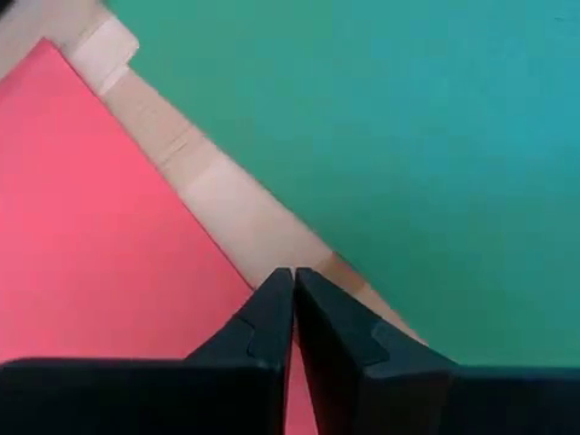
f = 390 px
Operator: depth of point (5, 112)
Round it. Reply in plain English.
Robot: The z-distance from the camera to point (5, 112) is 13 cm.
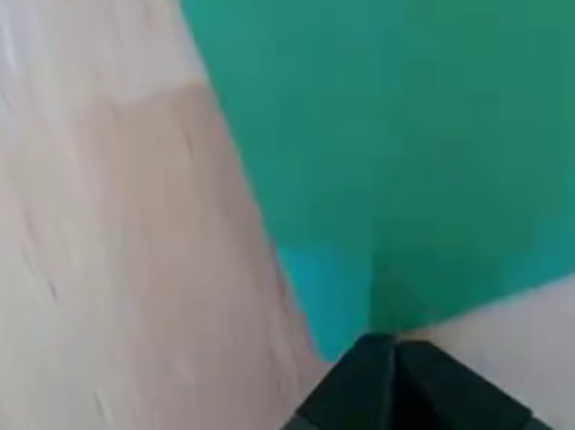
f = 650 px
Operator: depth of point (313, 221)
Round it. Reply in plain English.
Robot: The z-distance from the camera to point (313, 221) is 11 cm.
